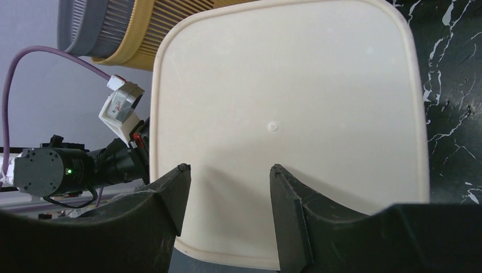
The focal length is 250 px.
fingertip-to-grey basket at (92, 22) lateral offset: 14.8 cm left
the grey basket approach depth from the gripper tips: 18.1 cm
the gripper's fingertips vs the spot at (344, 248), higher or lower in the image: higher
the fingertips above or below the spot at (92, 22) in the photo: below
